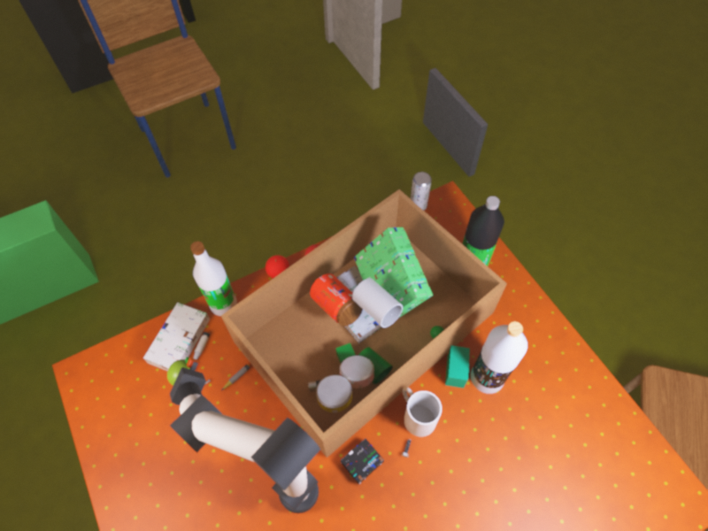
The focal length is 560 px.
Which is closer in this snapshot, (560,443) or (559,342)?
(560,443)

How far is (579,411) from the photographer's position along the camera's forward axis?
141.9cm

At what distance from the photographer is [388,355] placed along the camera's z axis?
1.498 meters

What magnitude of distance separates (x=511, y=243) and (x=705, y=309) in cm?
90.2

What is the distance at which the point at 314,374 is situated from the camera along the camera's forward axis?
57.95 inches

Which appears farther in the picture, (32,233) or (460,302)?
(32,233)

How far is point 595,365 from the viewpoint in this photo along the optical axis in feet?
4.855

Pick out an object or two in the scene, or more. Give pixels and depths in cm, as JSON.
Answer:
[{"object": "bottle", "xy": [484, 230], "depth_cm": 141.5}, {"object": "can", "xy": [357, 371], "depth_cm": 136.8}, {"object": "cube", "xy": [344, 352], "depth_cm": 145.9}, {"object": "block", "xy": [457, 366], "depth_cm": 141.4}]

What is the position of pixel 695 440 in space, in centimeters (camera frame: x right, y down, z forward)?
(109.1, 55.9, 178.6)

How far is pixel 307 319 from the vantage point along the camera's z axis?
5.096ft

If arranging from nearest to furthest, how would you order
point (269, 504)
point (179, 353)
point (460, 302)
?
point (269, 504)
point (179, 353)
point (460, 302)

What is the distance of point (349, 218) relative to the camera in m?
2.806

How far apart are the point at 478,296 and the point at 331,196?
1.477m

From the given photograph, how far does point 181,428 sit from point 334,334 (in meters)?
0.604

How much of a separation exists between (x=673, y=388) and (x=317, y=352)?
123.9 cm

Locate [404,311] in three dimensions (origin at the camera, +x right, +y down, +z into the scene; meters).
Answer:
(0.132, 0.122, 1.471)

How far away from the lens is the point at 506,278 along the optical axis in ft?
5.308

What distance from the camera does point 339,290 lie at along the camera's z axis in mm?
1448
